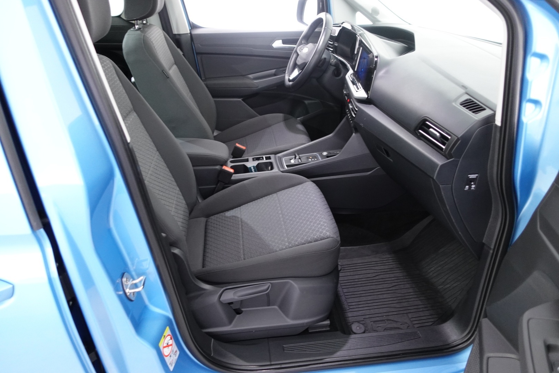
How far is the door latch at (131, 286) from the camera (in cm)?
72.3
